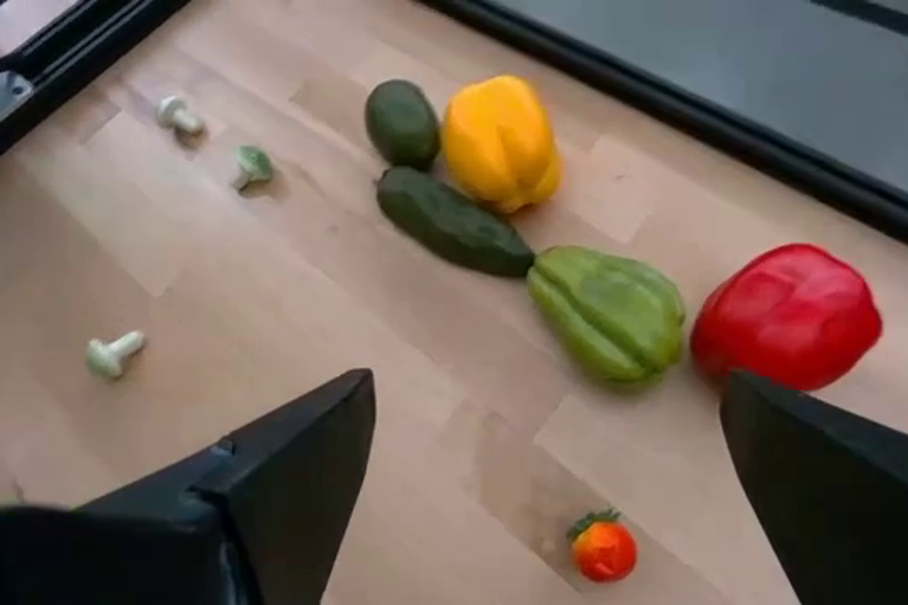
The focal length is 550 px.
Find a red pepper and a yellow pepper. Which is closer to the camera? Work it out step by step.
Red pepper: pixel (786, 316), depth ≈ 27.4 cm
Yellow pepper: pixel (500, 142), depth ≈ 34.1 cm
Compare the depths: 27.4 < 34.1
Closer to the camera: red pepper
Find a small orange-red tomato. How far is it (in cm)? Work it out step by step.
Pixel: (602, 550)
Edge pixels: (575, 562), (629, 535)
Apparent size = √((629 - 575)² + (562 - 535)²) = 60 px
Physical size ≈ 3.1 cm
Distance = focal length × physical size / apparent size = 550 × 3.1 / 60 = 28.4 cm
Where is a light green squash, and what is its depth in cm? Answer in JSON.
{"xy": [611, 310], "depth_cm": 29.8}
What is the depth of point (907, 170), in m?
1.281
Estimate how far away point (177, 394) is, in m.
0.378
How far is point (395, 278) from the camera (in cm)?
38.9
